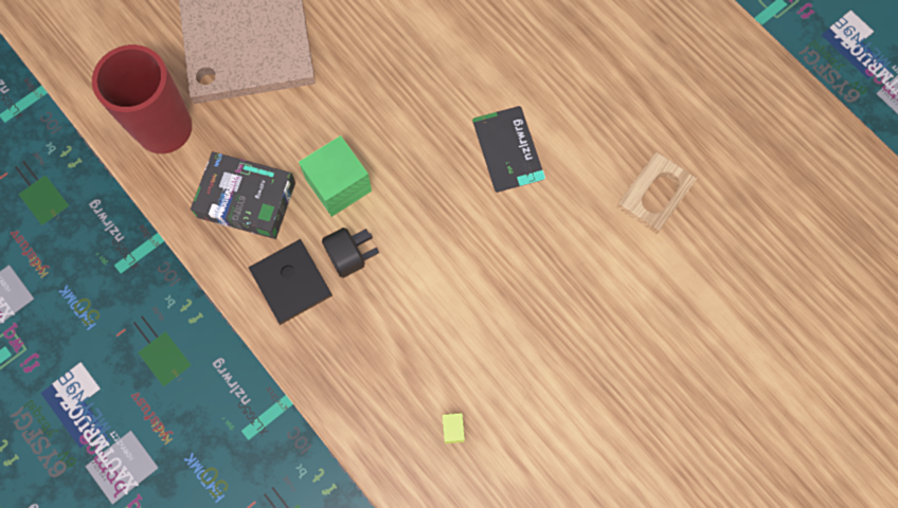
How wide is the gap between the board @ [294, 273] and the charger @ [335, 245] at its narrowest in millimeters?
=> Around 15 mm
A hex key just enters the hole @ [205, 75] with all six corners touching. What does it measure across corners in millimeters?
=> Around 21 mm
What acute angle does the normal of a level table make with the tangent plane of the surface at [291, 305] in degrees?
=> Around 90 degrees
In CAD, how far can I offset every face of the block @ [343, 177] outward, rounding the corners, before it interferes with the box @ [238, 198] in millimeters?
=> Around 10 mm
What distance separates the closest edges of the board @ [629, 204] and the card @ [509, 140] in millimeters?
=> Around 78 mm
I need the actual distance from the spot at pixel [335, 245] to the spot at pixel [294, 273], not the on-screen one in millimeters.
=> Around 53 mm
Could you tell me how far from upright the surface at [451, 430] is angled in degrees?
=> Around 90 degrees
